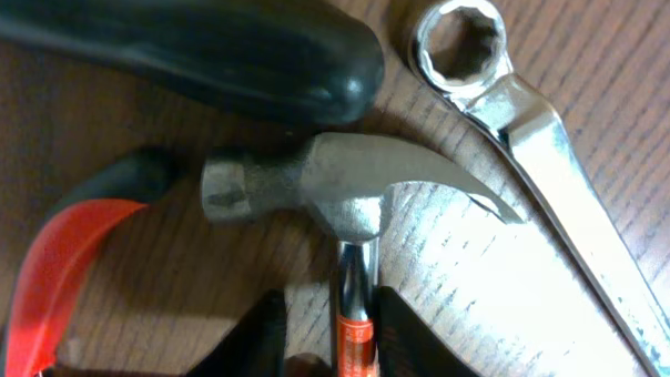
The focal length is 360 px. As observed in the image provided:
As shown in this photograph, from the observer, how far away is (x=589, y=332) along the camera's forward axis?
106 mm

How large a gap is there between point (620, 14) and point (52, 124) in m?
0.126

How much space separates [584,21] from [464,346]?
0.088 meters

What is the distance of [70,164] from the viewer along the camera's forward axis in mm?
80

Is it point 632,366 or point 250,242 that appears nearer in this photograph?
point 250,242

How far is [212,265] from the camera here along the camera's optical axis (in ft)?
0.300

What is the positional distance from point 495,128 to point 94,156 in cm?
8.8

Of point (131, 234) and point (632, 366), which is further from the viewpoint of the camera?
point (632, 366)

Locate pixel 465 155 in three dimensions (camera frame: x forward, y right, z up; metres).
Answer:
(0.086, 0.031, 0.008)

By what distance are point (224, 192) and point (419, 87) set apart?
0.048 m

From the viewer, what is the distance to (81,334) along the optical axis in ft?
0.313

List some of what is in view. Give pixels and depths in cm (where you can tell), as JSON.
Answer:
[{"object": "ring spanner", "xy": [528, 131]}, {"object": "hammer", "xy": [339, 192], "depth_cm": 6.7}, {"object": "fat black tool handle", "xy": [195, 48], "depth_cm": 5.8}]

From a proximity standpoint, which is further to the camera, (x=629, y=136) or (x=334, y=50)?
(x=629, y=136)

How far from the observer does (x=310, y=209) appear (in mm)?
69

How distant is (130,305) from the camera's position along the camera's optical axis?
0.307 ft

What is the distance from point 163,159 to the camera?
77mm

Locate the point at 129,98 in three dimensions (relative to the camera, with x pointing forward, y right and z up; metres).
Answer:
(0.077, -0.045, 0.020)

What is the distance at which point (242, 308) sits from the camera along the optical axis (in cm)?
9.6
